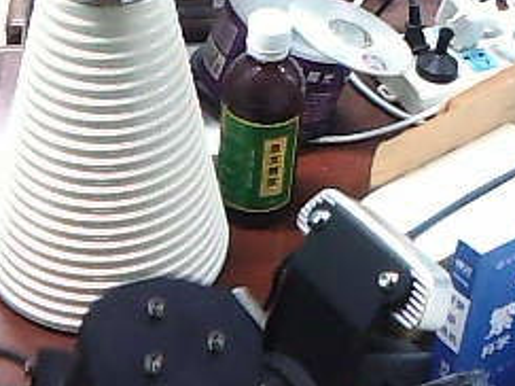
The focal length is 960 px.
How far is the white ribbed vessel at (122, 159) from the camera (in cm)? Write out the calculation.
True span ≈ 13.3 cm
Opposite edges: (9, 144), (213, 172)
Apparent span = √((213 − 9)² + (172 − 144)²) = 206 px
Depth = focal length × true span ÷ apparent span = 960 × 13.3 ÷ 206 = 62.0 cm
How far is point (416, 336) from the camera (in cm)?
37.8
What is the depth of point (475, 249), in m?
0.429
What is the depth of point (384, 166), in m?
0.471
